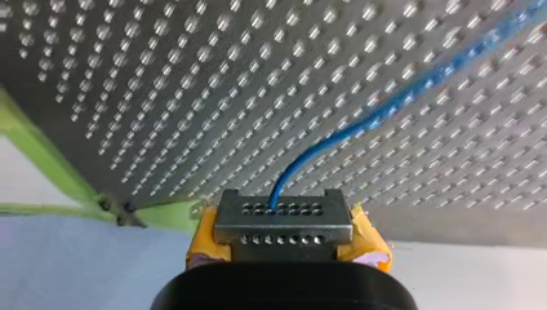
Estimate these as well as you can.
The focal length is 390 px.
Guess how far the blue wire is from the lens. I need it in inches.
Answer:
approx. 7.9in
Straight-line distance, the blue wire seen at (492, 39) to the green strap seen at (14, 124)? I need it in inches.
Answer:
approx. 14.2in
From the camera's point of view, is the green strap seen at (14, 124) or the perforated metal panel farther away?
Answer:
the green strap
